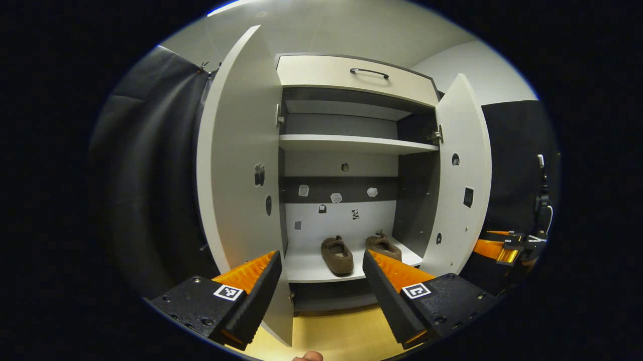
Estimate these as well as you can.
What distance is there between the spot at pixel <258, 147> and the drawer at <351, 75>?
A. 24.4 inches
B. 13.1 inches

B. 13.1 inches

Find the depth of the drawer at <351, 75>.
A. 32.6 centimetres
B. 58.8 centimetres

A. 32.6 centimetres

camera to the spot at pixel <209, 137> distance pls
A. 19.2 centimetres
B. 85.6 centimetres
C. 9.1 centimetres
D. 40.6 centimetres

C. 9.1 centimetres

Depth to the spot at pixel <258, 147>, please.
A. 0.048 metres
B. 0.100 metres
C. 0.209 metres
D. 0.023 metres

C. 0.209 metres

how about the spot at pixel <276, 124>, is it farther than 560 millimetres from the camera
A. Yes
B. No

B. No

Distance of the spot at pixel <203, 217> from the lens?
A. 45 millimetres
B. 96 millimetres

B. 96 millimetres

